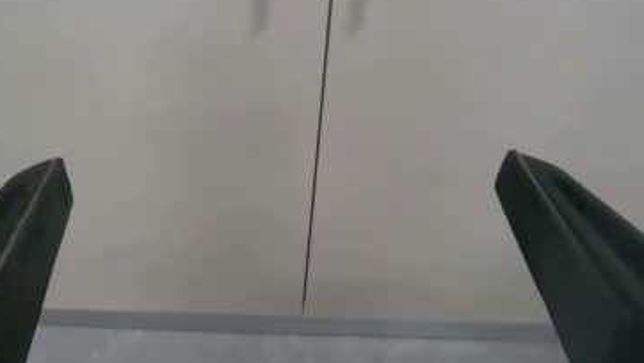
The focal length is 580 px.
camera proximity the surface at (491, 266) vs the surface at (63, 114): The surface at (63, 114).
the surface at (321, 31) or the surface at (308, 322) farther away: The surface at (308, 322).
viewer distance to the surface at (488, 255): 27.9 inches.
